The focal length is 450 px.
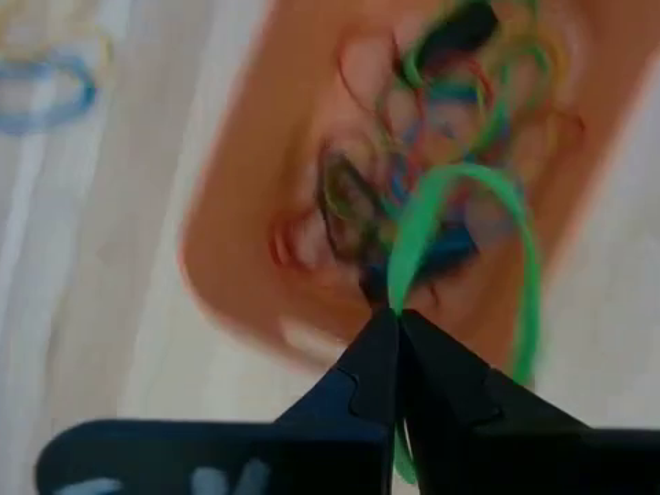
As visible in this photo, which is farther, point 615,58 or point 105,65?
point 105,65

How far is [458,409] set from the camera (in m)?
0.061

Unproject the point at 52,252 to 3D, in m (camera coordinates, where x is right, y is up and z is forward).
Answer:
(-0.162, -0.003, 0.262)

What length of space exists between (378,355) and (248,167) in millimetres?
137

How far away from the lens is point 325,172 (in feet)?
0.756

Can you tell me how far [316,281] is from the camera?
23.5cm

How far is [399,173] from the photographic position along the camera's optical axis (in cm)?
22.3

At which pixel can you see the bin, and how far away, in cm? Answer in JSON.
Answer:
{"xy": [241, 206], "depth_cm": 20.1}

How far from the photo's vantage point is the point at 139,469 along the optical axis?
36mm

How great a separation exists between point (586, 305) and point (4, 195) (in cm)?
33.1

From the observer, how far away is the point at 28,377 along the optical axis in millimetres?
270

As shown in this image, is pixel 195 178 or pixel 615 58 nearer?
pixel 615 58

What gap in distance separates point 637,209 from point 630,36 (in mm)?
83

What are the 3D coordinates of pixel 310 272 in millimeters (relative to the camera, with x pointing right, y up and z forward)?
(-10, -14, 236)

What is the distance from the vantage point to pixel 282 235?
23.6cm

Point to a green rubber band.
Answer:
[468,186]

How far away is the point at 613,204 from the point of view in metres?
0.219

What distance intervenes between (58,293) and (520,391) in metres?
0.274
